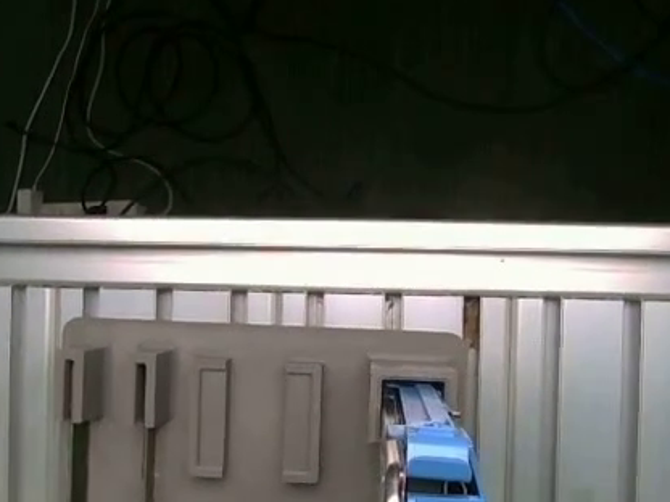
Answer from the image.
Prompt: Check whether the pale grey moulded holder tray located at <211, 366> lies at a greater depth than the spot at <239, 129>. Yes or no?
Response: No

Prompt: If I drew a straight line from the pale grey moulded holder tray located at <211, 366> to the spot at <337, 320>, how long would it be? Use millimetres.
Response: 67

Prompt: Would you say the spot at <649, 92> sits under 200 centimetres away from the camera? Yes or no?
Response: Yes

